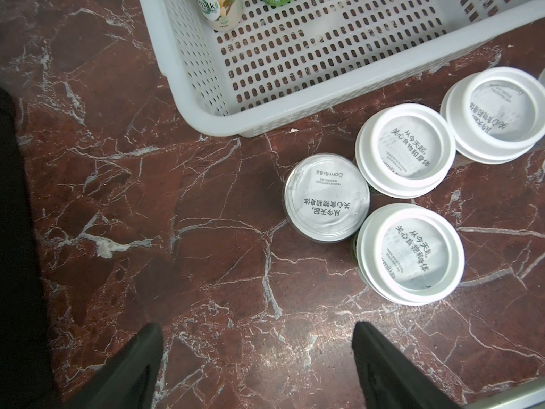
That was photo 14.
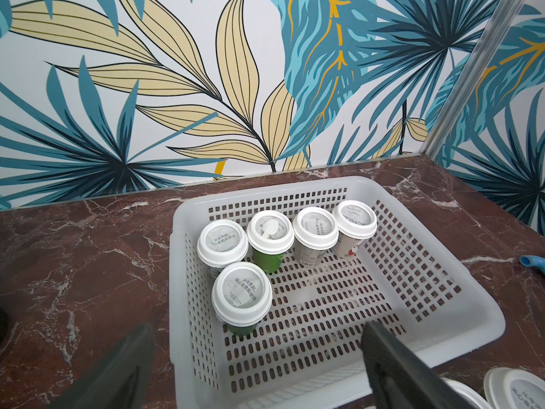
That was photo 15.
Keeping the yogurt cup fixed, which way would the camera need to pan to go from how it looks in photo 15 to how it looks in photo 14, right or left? left
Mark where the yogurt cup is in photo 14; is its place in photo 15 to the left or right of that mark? left
